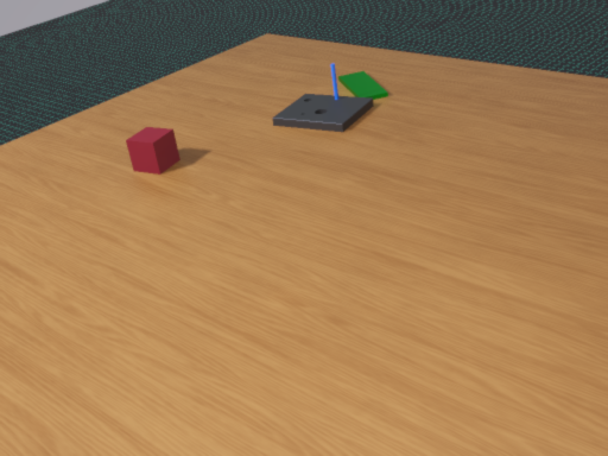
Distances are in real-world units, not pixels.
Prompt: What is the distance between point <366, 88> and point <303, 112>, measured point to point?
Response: 10.0 cm

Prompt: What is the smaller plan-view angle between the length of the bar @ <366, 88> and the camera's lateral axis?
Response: 75 deg

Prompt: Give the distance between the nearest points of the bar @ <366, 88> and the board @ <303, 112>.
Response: 0.7 cm

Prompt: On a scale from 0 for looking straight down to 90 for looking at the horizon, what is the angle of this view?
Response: 61 deg

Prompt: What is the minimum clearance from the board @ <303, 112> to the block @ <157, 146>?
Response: 12.0 cm

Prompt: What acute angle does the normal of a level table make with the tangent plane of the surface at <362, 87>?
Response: 90 deg

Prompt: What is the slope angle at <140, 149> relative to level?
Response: 90 deg

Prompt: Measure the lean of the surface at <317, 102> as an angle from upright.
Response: 90 deg

